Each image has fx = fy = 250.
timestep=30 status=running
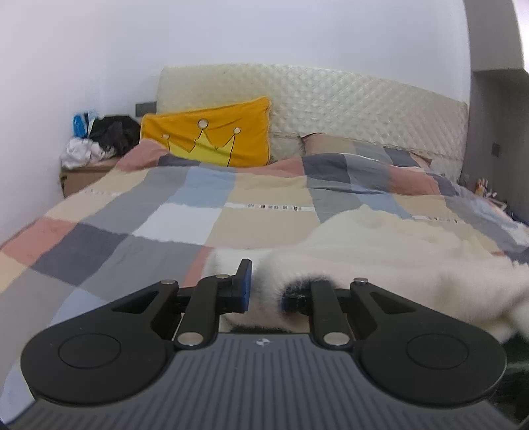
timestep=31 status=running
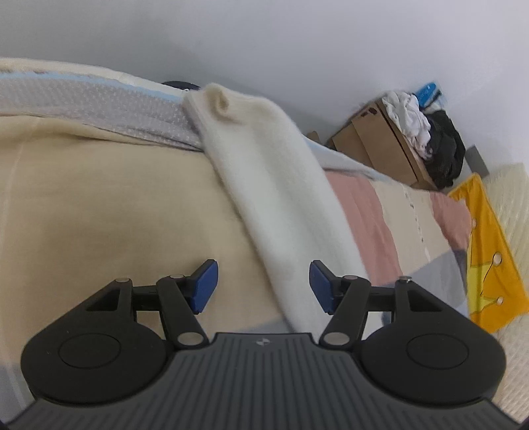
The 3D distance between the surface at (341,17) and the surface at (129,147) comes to 0.758 m.
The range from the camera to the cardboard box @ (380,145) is 0.907 m.
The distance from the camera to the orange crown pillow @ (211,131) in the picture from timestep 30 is 1.041 m.
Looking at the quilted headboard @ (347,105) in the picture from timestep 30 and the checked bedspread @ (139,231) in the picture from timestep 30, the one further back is the quilted headboard.
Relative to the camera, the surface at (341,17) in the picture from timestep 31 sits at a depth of 0.571 m.
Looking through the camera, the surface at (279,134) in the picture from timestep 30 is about 1.152 m away.
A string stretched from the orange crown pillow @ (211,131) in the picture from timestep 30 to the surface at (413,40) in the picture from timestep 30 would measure 1.249 m.
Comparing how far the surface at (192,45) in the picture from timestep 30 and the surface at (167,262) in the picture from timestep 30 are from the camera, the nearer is the surface at (167,262) in the picture from timestep 30.
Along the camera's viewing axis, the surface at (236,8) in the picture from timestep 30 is 1.029 m out.
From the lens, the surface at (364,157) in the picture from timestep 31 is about 0.987 m away.
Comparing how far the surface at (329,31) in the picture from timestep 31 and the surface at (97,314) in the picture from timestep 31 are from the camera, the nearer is the surface at (97,314) in the picture from timestep 31.
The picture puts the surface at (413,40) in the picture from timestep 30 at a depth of 0.979 m.
